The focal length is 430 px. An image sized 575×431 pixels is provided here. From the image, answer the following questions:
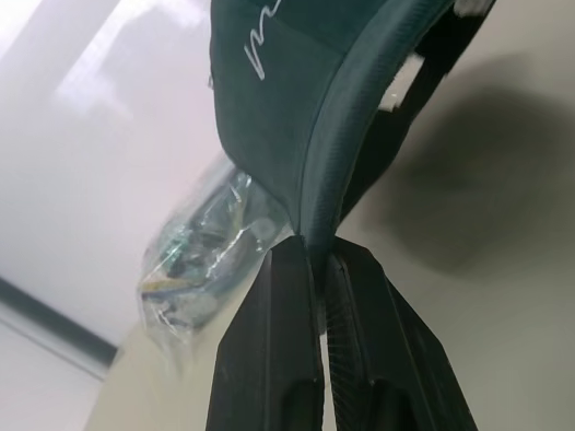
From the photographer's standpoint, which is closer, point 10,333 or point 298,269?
point 298,269

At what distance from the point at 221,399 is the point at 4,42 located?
0.670m

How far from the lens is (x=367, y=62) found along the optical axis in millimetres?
84

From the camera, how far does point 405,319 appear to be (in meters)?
0.071

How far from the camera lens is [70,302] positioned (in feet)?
2.735

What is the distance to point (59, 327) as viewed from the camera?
83.3cm

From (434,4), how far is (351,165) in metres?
0.033

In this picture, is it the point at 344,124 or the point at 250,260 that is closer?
the point at 344,124

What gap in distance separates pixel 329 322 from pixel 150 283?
15.65 inches

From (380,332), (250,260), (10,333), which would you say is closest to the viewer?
(380,332)

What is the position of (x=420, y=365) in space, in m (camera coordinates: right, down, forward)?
(0.020, 0.022, 0.064)

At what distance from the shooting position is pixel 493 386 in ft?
0.353

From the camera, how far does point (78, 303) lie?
0.837m

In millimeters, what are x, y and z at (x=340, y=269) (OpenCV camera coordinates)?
(9, 10, 78)

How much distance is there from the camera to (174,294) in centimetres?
42.7

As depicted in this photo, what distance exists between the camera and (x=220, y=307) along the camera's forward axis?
0.411 meters

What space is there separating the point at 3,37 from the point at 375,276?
2.189 ft

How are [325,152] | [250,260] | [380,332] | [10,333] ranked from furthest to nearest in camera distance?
1. [10,333]
2. [250,260]
3. [325,152]
4. [380,332]

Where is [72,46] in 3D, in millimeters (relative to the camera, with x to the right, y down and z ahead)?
(-293, -231, 569)

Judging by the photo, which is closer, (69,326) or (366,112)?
(366,112)

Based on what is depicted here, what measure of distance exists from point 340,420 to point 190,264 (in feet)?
1.236

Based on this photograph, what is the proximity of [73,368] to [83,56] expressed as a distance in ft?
2.020

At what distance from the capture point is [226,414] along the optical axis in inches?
2.33
